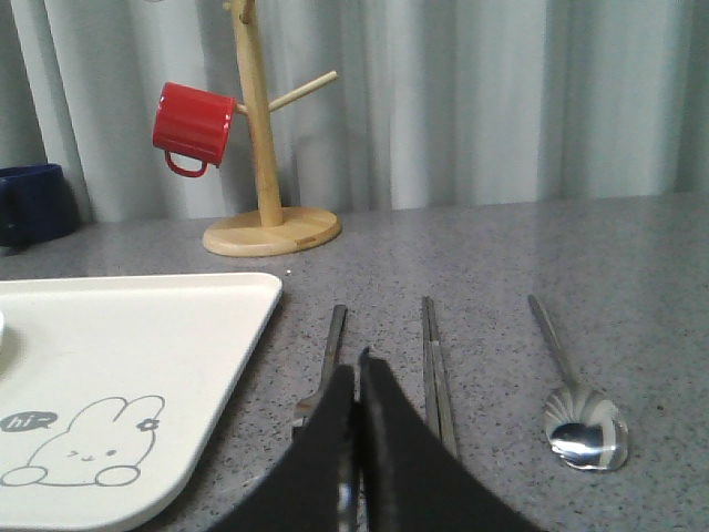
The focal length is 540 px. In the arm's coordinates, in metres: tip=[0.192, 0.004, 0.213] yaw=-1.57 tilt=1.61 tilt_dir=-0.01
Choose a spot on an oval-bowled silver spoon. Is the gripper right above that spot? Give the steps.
Oval-bowled silver spoon: at (582, 416)
Where the gripper would land: below the picture
Offset right in the picture ≈ 0.098 m
Offset up in the picture ≈ 0.125 m
Picture right, in the arm's axes = (cos(yaw), sin(yaw)) = (cos(-1.57), sin(-1.57)) = (0.001, -1.000)
Picture up, in the arm's axes = (-sin(yaw), cos(yaw)) = (1.000, 0.001)
Move = offset right × picture right + offset up × picture up = 0.098 × (0.001, -1.000) + 0.125 × (1.000, 0.001) = (0.125, -0.098) m
Goal = tip + move = (0.192, 0.004) + (0.125, -0.098) = (0.317, -0.094) m
Distance to move = √(0.125² + (-0.098)²) = 0.159 m
Lined up (within 0.02 m)? 0.159 ≥ 0.02, so no
